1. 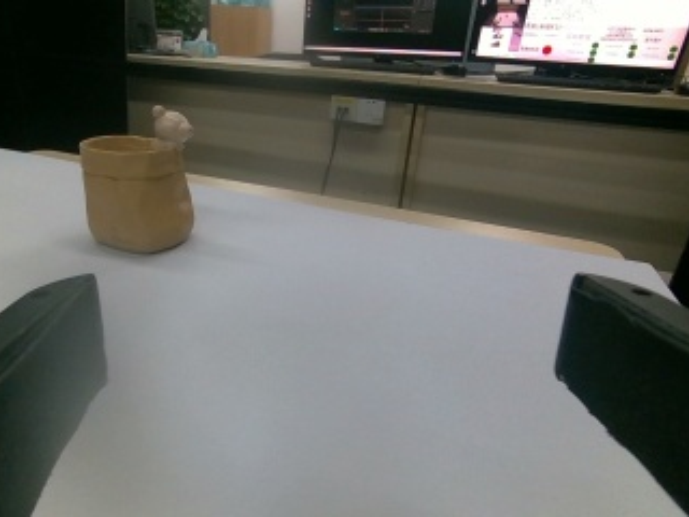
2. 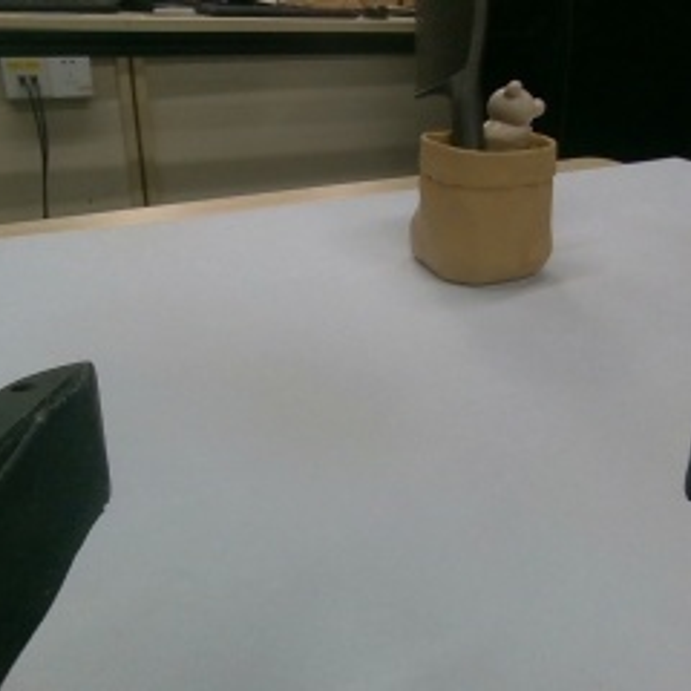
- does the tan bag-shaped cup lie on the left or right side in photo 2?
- Right.
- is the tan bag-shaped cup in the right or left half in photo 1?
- Left.
